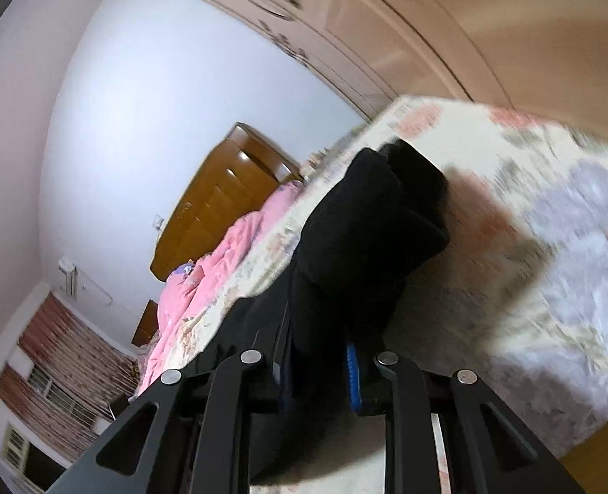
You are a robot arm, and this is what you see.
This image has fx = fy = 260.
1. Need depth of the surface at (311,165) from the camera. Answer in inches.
71.3 inches, roughly.
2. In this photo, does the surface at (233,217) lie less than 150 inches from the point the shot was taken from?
Yes.
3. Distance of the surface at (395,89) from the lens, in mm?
The camera is 479 millimeters from the surface at (395,89).
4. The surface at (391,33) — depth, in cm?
Somewhere near 25.2 centimeters.
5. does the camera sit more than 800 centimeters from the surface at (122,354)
No.
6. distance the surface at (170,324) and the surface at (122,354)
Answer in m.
Around 3.372 meters, point to point.
